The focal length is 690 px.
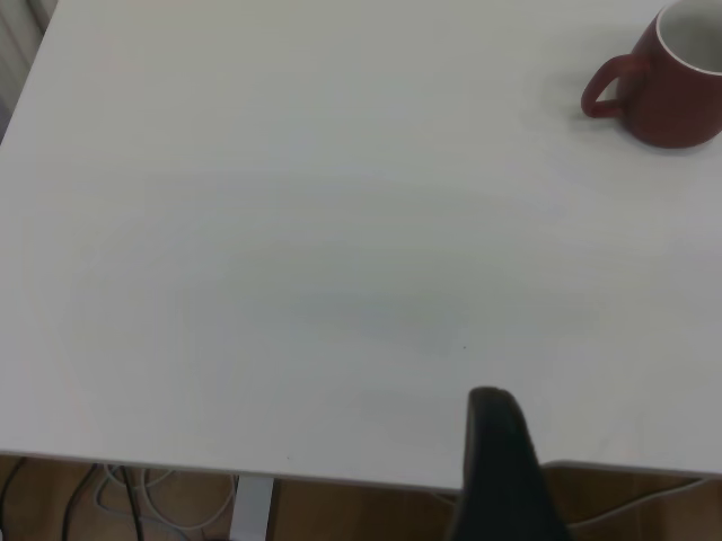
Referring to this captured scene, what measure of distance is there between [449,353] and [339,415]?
0.09 meters

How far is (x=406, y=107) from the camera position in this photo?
0.59 m

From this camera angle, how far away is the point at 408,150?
0.57 m

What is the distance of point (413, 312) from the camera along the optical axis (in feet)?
1.66

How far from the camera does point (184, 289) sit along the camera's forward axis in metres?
0.52

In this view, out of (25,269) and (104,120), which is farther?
(104,120)

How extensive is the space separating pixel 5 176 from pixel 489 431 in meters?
0.56

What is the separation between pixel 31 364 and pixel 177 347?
0.10 metres

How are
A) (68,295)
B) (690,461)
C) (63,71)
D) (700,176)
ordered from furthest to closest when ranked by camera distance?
(63,71) > (700,176) > (68,295) > (690,461)

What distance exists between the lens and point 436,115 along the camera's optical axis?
0.58 metres

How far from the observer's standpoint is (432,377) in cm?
48.6

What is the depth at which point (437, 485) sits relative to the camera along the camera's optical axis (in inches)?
17.91

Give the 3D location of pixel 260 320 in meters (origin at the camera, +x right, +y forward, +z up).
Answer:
(-0.079, 0.505, -0.031)

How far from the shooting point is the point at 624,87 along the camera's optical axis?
0.55 m

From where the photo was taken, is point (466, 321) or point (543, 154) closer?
point (466, 321)

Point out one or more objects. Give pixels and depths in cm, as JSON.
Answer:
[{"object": "red cup", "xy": [677, 95], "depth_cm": 51.1}]

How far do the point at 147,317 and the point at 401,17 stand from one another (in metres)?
0.35

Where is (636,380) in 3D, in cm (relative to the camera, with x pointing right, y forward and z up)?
(18.6, 48.4, -7.1)
